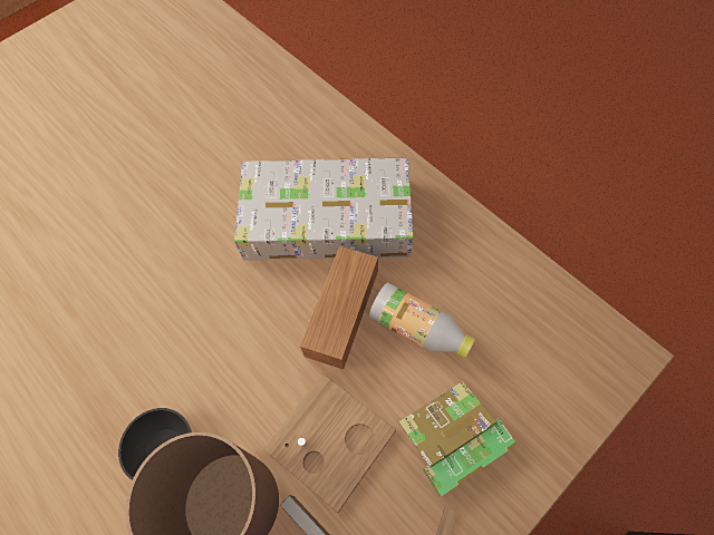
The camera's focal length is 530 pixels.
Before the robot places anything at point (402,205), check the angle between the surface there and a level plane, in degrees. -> 0
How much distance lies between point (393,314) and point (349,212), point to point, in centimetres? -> 16
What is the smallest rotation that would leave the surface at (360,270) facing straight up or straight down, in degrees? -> 0
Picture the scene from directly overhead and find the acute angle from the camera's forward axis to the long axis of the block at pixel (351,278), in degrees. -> 22
